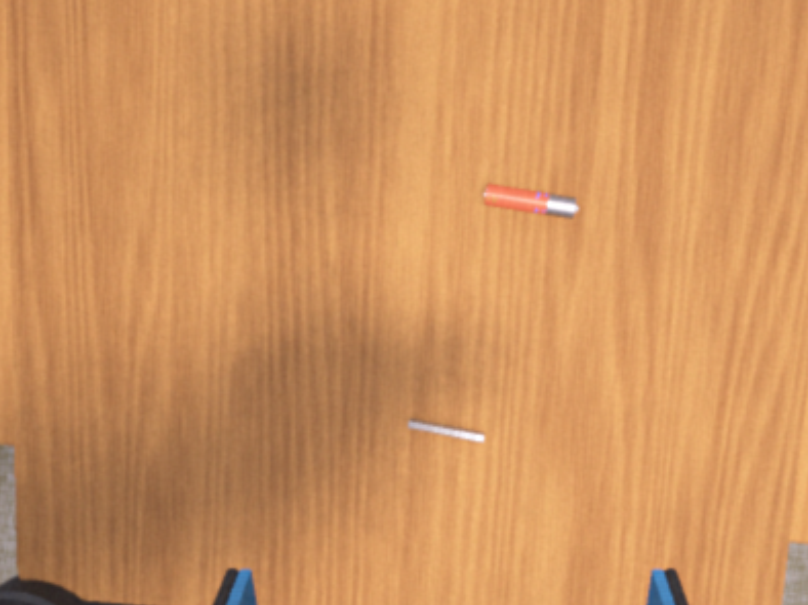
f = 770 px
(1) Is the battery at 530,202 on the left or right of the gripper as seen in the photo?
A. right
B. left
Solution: A
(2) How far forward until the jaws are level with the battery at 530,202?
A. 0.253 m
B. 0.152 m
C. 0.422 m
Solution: A
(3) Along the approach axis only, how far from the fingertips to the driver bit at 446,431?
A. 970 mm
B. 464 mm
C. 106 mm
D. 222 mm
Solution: D
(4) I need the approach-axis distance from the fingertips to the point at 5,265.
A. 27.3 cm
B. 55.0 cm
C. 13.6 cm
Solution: A
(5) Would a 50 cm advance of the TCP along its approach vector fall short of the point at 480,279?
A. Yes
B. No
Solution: B
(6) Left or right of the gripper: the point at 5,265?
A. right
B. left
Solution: B
